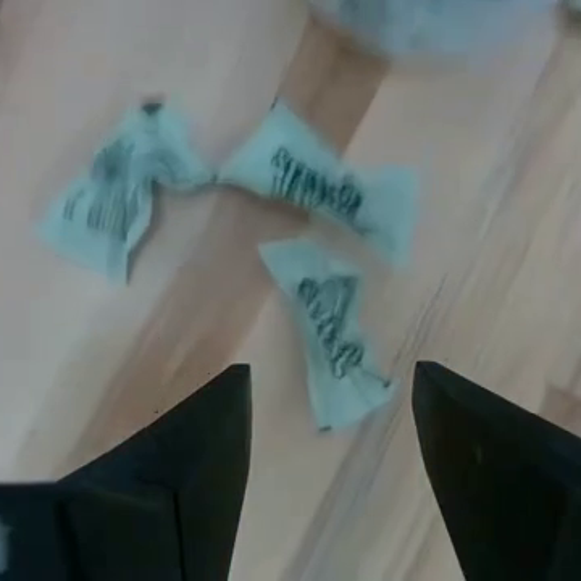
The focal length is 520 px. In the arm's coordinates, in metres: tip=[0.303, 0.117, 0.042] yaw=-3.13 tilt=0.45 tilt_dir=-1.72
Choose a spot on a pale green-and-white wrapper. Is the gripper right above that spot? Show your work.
Pale green-and-white wrapper: pixel (317, 280)
Going straight down, the gripper lands at: (316, 376)
Error right in the picture: about 0.000 m
Error up in the picture: about 0.027 m
Picture right, in the arm's axes = (cos(yaw), sin(yaw)) = (cos(-3.13), sin(-3.13)) = (-1.000, -0.012)
Picture up, in the arm's axes = (-sin(yaw), cos(yaw)) = (0.012, -1.000)
Move = error right * picture right + error up * picture up = 0.000 * (-1.000, -0.012) + 0.027 * (0.012, -1.000) = (0.000, -0.027) m
Target = tip + move = (0.303, 0.117) + (0.000, -0.027) = (0.303, 0.090) m
Distance to move = sqrt(0.000^2 + (-0.027)^2) = 0.027 m
Lined up (within 0.02 m)? 0.027 >= 0.02, so no
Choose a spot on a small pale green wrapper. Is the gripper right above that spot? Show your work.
Small pale green wrapper: pixel (96, 225)
Going straight down, the gripper lands at: (316, 376)
Error right in the picture: about -0.062 m
Error up in the picture: about 0.042 m
Picture right, in the arm's axes = (cos(yaw), sin(yaw)) = (cos(-3.13), sin(-3.13)) = (-1.000, -0.012)
Picture up, in the arm's axes = (-sin(yaw), cos(yaw)) = (0.012, -1.000)
Move = error right * picture right + error up * picture up = -0.062 * (-1.000, -0.012) + 0.042 * (0.012, -1.000) = (0.063, -0.041) m
Target = tip + move = (0.303, 0.117) + (0.063, -0.041) = (0.366, 0.076) m
Distance to move = sqrt(0.063^2 + (-0.041)^2) = 0.075 m
Lined up (within 0.02 m)? 0.075 >= 0.02, so no
